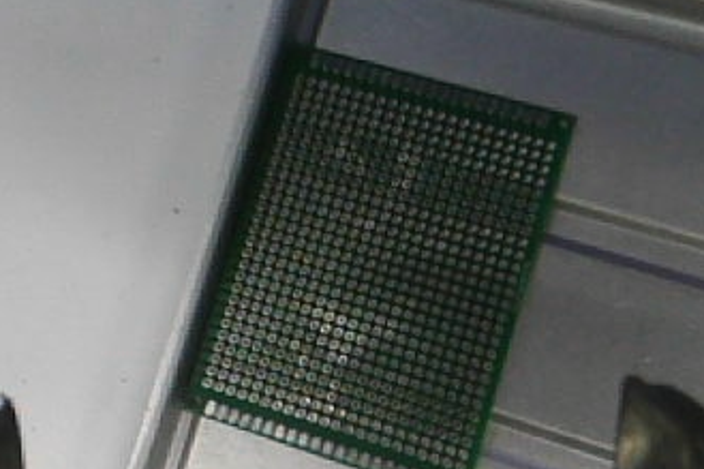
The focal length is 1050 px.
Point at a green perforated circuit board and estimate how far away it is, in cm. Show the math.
Pixel: (386, 270)
Edge pixels: (316, 452), (430, 77)
Span in the image = √((430 − 316)² + (452 − 77)²) = 392 px
Actual span ≈ 8.1 cm
Depth = focal length × actual span ÷ span in the image = 1050 × 8.1 ÷ 392 = 21.7 cm
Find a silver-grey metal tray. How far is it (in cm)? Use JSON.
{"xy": [649, 1], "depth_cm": 21.4}
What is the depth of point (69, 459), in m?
0.227
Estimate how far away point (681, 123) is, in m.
0.213
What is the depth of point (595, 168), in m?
0.214
